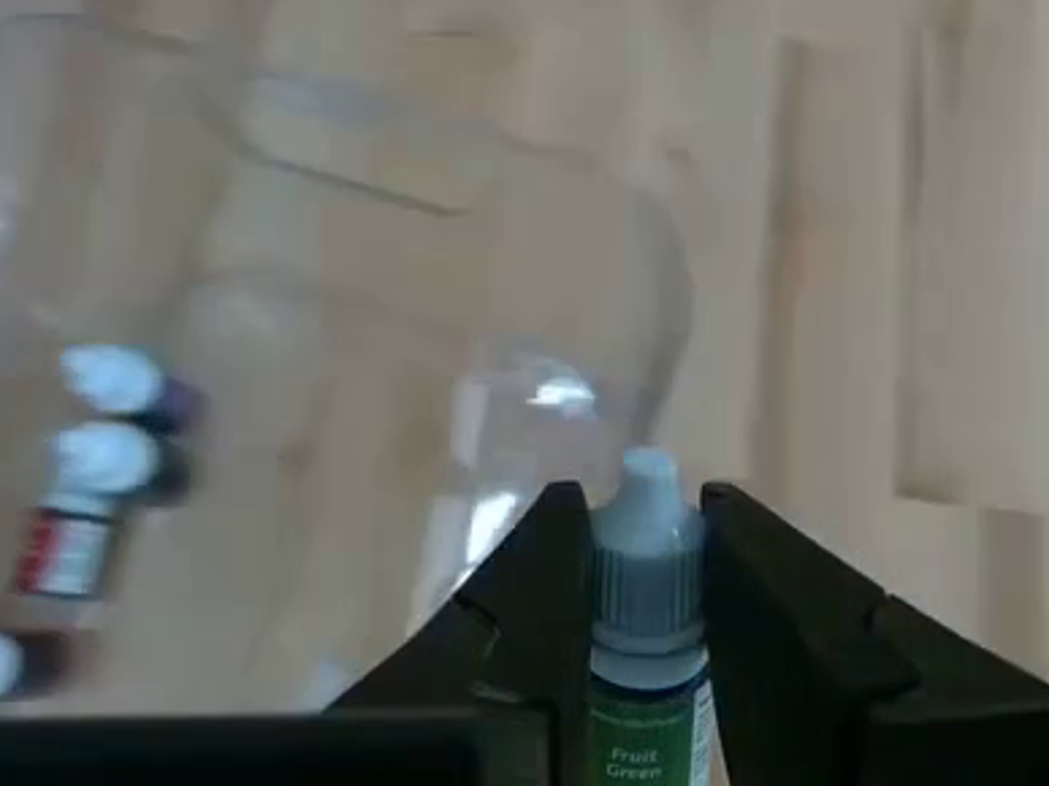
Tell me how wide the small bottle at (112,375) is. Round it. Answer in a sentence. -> It measures about 2 cm.
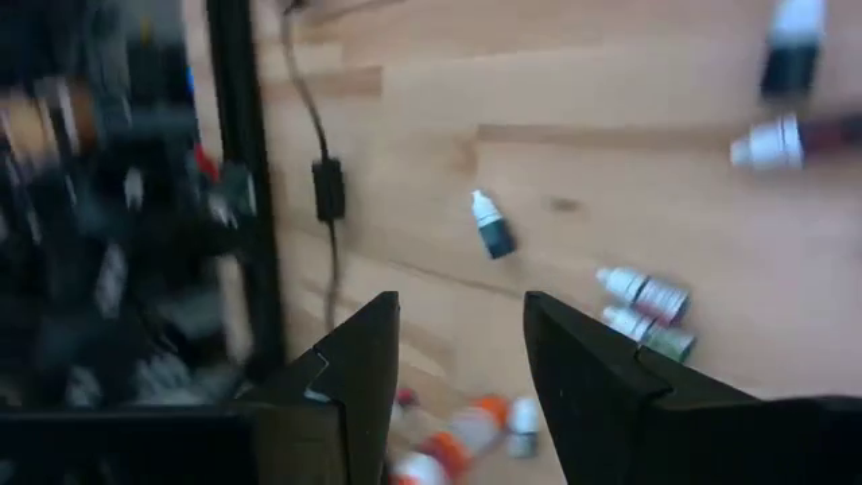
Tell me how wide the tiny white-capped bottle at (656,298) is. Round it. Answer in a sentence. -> It measures about 2 cm.
